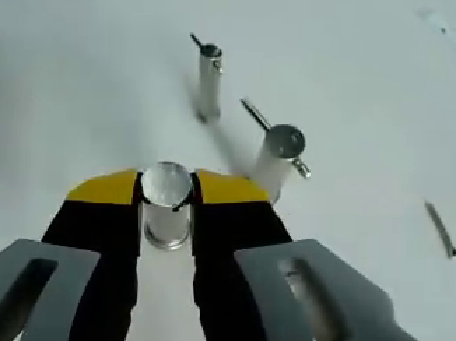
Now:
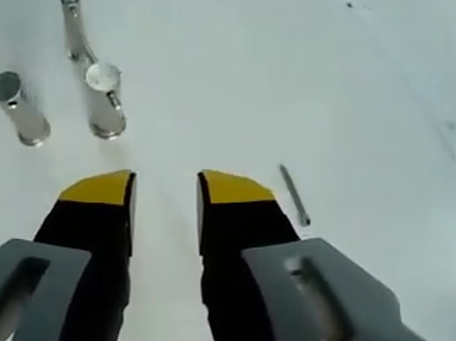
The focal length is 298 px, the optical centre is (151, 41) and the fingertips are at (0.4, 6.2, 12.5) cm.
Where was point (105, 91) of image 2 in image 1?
[290, 159]
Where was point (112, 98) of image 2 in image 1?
[298, 166]
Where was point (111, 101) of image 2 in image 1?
[297, 169]
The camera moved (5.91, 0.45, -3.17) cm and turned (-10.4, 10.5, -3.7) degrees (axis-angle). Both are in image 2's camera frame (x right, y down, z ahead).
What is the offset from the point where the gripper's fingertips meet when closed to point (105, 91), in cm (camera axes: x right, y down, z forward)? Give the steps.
Match in image 1: (290, 159)
Lens distortion: too large to triangulate
Depth by eye: about 15.4 cm
Right of the camera = (x - centre x) * depth / focal length = (105 - 151) * 15.4 / 298 = -2.4 cm
Down from the camera = (y - centre y) * depth / focal length = (91 - 41) * 15.4 / 298 = 2.6 cm
From the fingertips = (right, down, depth) - fingertips = (-2.4, 2.6, 15.4) - (0.4, 6.2, 12.5) = (-2.8, -3.6, 2.9) cm
Would closing now pinch that exact spot? no
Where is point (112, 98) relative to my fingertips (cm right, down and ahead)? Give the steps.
Match in image 1: (298, 166)
Lens distortion: too large to triangulate
Depth by eye: about 15.6 cm
Right of the camera = (x - centre x) * depth / focal length = (112 - 151) * 15.6 / 298 = -2.0 cm
Down from the camera = (y - centre y) * depth / focal length = (98 - 41) * 15.6 / 298 = 3.0 cm
From the fingertips = (right, down, depth) - fingertips = (-2.0, 3.0, 15.6) - (0.4, 6.2, 12.5) = (-2.4, -3.2, 3.1) cm
Would closing now pinch that exact spot? no
